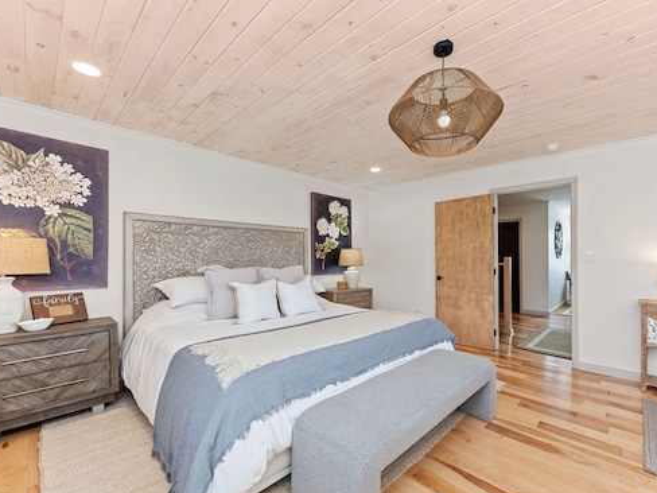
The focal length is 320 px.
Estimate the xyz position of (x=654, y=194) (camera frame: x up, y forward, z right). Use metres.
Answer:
(0.48, 2.56, 3.04)

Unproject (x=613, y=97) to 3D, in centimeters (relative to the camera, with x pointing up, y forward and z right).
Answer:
(105, 201, 202)

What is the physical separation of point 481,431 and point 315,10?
2633 mm

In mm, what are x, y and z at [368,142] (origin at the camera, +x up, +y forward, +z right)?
(1016, 3105, 422)

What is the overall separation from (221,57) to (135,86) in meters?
0.79

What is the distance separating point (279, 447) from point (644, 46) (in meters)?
2.76

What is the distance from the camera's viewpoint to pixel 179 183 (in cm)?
339

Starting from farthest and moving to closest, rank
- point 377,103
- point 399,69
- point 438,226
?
1. point 438,226
2. point 377,103
3. point 399,69

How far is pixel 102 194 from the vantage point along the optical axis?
2994 millimetres

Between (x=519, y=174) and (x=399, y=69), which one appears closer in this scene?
(x=399, y=69)

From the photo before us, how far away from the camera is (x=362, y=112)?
8.17ft

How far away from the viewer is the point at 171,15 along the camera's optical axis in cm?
162

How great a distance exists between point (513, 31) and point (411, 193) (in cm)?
317

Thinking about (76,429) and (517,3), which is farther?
(76,429)

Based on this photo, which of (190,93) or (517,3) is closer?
(517,3)

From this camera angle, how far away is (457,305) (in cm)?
406

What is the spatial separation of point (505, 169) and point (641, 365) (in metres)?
2.40

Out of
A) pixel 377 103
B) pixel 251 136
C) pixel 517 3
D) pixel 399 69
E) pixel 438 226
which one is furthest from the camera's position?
pixel 438 226

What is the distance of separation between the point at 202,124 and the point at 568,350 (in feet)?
15.5

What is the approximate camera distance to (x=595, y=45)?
1525mm

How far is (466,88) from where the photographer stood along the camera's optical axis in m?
1.41

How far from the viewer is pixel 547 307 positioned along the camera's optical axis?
5.82m

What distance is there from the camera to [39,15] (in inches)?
67.3
